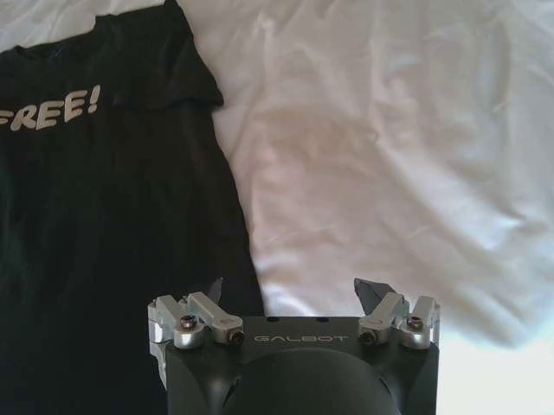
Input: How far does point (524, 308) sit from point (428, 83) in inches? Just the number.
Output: 9.3
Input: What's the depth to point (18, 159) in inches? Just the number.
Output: 17.0
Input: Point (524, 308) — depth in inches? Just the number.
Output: 9.6
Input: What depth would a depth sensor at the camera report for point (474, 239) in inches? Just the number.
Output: 10.9
